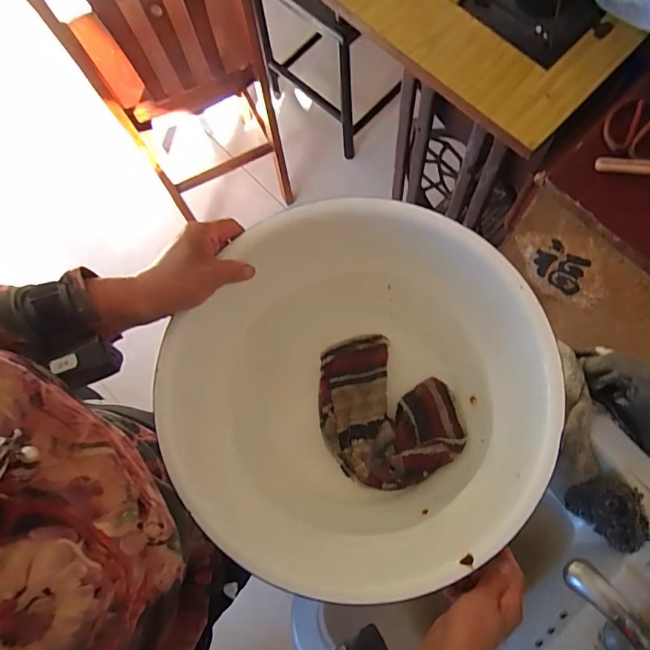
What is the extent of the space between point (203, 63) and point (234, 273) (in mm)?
794

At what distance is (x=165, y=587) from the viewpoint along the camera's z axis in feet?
0.91

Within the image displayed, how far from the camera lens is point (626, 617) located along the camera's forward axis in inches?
13.93

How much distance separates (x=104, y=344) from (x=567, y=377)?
1.600 ft

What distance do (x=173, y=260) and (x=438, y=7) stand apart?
2.020ft

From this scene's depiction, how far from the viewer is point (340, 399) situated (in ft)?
1.64

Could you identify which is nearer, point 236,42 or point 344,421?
point 344,421

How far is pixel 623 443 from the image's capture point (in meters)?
0.49

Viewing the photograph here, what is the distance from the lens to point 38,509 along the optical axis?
0.794 feet

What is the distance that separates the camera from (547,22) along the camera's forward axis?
740 mm

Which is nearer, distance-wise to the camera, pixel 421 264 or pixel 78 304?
pixel 78 304

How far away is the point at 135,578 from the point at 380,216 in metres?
0.39

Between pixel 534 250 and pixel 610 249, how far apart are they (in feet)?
0.48

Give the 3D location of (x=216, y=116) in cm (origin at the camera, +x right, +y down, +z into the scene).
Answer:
(-34.7, -66.1, 163.3)

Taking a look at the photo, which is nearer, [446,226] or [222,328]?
[446,226]

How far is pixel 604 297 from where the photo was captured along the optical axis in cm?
71.1

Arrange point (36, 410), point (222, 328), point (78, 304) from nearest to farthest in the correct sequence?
point (36, 410) → point (78, 304) → point (222, 328)

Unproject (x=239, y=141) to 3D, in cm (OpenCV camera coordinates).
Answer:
(-27.9, -59.8, 166.8)

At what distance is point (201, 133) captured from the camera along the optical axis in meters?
1.66

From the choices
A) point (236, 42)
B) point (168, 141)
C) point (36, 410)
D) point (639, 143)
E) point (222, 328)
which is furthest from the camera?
point (168, 141)

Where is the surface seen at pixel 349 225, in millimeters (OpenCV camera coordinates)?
(30, -101, 504)

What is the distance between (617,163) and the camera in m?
0.64

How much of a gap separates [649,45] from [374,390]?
70.4cm
